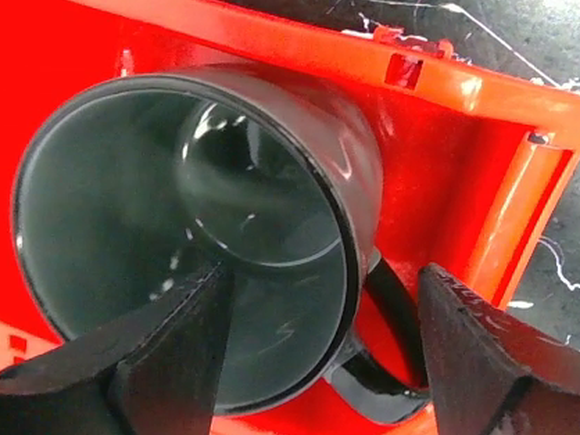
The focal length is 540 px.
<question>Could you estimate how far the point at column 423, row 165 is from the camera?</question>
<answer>The camera is 0.198 metres from the point at column 423, row 165.</answer>
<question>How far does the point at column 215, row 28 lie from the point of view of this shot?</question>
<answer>Around 0.124 metres.</answer>
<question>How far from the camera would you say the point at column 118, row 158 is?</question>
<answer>It's 0.159 metres away.</answer>
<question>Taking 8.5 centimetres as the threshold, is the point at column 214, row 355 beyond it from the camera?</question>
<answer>yes</answer>
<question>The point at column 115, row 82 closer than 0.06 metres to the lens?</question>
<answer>no</answer>
